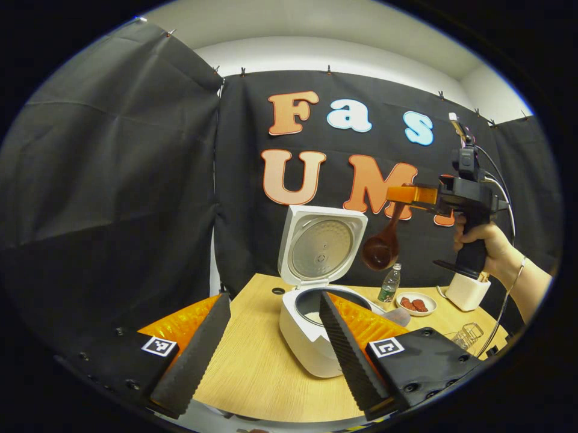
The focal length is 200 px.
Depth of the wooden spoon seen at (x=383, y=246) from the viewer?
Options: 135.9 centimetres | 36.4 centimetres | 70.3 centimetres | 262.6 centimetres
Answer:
36.4 centimetres
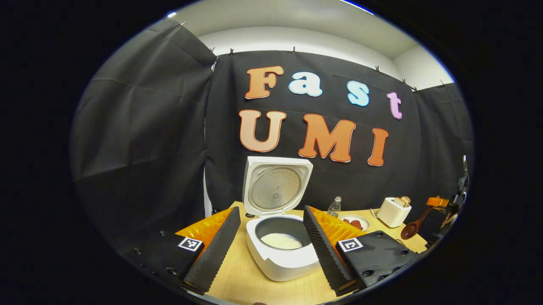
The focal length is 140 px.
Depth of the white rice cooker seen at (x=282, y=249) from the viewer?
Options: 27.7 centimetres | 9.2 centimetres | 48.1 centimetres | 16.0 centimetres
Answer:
27.7 centimetres
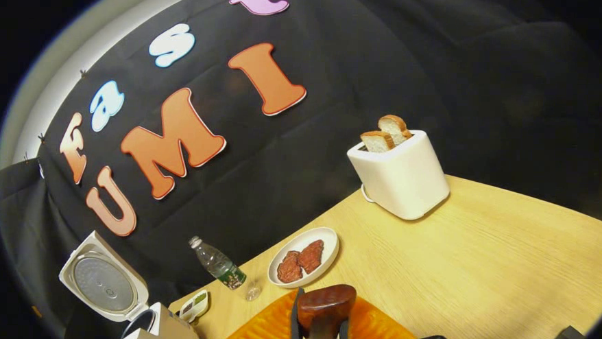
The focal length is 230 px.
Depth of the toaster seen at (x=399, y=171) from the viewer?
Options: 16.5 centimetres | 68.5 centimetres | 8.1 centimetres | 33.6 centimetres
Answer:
33.6 centimetres
